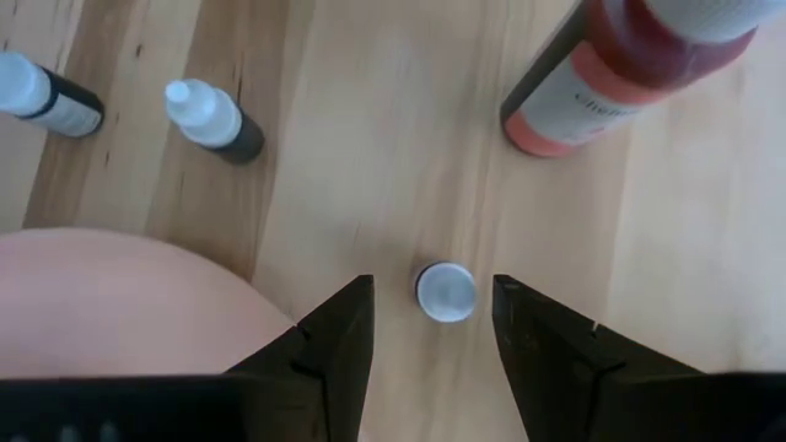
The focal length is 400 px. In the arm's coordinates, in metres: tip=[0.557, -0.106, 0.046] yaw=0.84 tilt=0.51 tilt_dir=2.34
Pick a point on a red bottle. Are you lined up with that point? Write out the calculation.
Red bottle: at (614, 62)
Spot straight below the gripper: (436, 289)
Error right in the picture ~ 0.036 m
Error up in the picture ~ 0.050 m
Picture right, in the arm's axes = (cos(yaw), sin(yaw)) = (cos(0.84), sin(0.84)) = (0.667, 0.745)
Picture up, in the arm's axes = (-sin(yaw), cos(yaw)) = (-0.745, 0.667)
Move = error right * picture right + error up * picture up = 0.036 * (0.667, 0.745) + 0.050 * (-0.745, 0.667) = (-0.013, 0.060) m
New position = tip + move = (0.557, -0.106) + (-0.013, 0.060) = (0.544, -0.046) m
Length of the move = sqrt((-0.013)**2 + 0.060**2) = 0.061 m
Lined up (within 0.02 m)? 0.061 >= 0.02, so no
